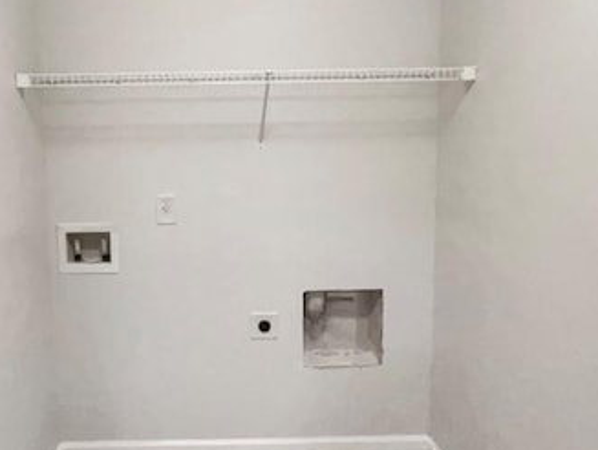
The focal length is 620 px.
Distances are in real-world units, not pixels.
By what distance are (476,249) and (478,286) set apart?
13cm

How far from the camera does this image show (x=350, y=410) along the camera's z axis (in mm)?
2747

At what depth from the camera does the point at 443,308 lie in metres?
2.65

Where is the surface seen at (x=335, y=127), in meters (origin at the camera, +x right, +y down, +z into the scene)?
(0.13, -0.39, 2.63)

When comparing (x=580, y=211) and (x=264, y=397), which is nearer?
(x=580, y=211)

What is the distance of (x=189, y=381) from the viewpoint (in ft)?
8.57

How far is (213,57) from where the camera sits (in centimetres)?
251

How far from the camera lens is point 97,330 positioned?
2.53 metres

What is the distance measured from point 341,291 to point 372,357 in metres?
0.33

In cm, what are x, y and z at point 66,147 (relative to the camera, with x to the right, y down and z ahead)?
(-95, -32, 245)

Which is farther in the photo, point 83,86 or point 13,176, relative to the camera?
point 83,86

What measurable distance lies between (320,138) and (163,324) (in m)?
1.02

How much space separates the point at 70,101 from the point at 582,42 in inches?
69.5

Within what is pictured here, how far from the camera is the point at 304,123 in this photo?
8.55 ft

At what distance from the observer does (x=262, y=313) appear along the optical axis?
8.67 feet

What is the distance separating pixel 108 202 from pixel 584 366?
1774 mm

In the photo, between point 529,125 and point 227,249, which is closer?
point 529,125

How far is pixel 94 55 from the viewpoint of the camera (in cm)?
243

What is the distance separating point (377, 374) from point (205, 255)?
926mm

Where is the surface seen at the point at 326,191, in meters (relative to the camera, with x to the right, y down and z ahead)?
(0.10, -0.13, 2.64)

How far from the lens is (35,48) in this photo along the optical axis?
2.37 meters
